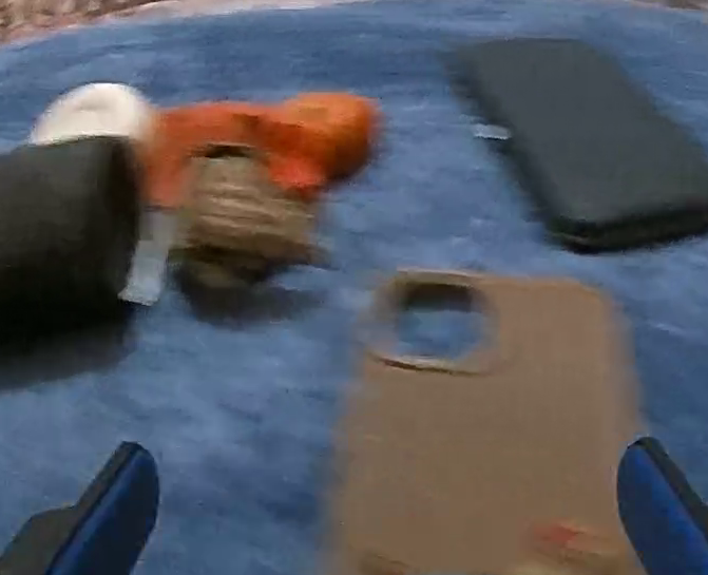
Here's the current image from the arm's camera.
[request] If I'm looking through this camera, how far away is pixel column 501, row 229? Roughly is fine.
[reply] 9 in.
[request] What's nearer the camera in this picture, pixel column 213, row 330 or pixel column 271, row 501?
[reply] Pixel column 271, row 501.
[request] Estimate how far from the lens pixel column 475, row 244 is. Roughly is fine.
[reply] 9 in.
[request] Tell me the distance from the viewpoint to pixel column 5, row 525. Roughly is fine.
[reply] 6 in.
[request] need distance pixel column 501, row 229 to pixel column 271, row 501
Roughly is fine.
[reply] 5 in.
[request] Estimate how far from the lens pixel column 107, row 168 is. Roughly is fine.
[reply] 7 in.
